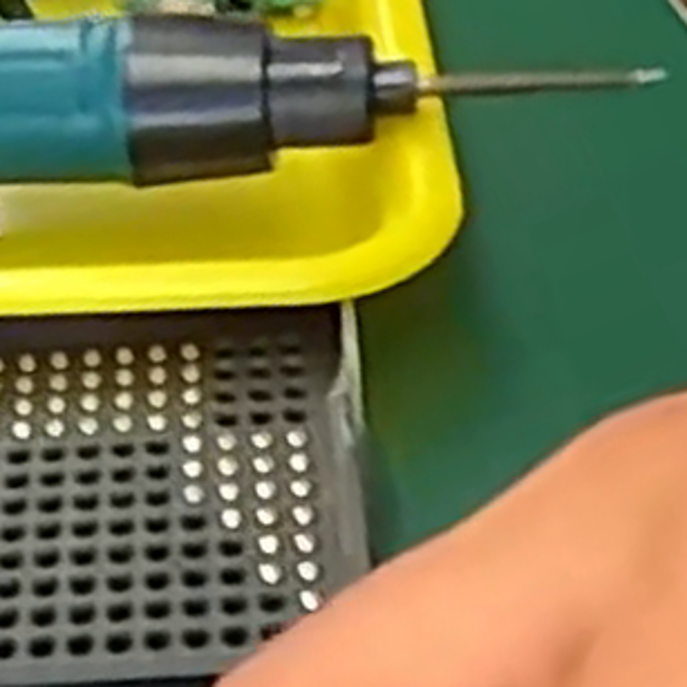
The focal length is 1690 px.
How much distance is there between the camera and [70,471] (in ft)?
0.921

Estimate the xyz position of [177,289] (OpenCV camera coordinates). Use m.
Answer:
(-0.029, -0.009, 0.295)

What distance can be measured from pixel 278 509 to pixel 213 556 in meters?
0.015

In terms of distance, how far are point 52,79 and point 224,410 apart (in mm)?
75

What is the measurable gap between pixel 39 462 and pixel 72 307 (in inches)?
1.14

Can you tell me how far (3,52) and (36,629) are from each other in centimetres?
11.8

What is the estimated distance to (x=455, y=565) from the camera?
0.603 ft

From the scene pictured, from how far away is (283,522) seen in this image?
0.273 metres

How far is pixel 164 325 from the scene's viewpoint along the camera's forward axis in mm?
299

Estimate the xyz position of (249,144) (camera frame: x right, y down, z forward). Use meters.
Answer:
(-0.018, -0.038, 0.327)

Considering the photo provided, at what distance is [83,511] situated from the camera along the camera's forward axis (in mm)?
274

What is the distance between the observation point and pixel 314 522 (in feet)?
0.895

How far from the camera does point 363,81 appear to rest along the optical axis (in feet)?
1.055

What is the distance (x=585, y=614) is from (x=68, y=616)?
106mm

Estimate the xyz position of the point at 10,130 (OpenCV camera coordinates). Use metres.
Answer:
(-0.064, -0.041, 0.321)

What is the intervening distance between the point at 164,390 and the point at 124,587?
0.045 meters

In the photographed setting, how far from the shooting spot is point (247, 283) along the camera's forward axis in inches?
11.66

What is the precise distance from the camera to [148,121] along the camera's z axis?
323 mm
